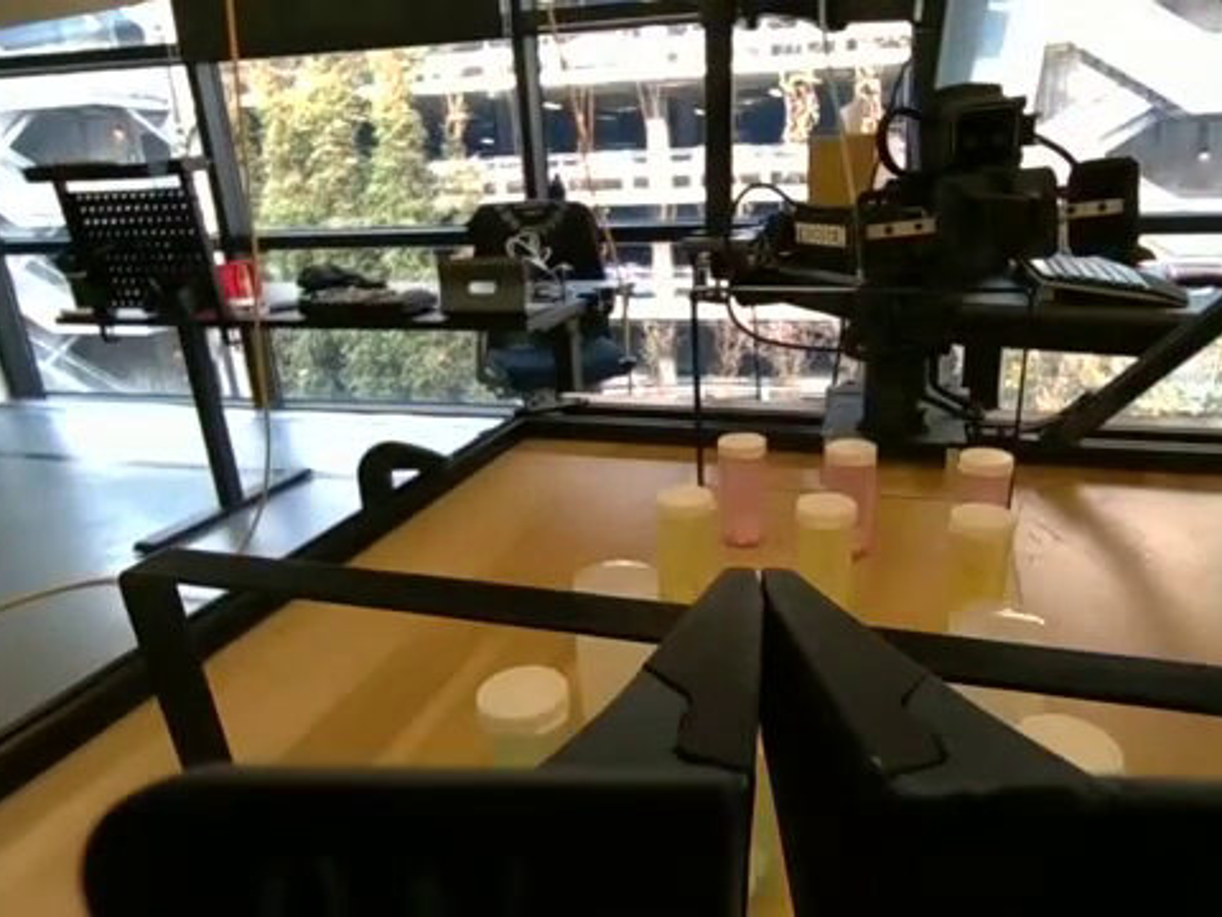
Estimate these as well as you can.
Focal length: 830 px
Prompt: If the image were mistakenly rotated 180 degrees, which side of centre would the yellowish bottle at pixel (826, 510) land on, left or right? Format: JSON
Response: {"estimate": "left"}

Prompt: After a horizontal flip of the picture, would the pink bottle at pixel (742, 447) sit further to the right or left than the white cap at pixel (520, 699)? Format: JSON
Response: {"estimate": "left"}

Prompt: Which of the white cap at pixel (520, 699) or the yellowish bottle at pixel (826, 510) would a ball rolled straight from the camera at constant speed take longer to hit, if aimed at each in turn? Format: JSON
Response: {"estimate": "the yellowish bottle"}

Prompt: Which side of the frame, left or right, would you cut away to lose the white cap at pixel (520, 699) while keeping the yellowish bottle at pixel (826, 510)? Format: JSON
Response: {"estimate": "left"}

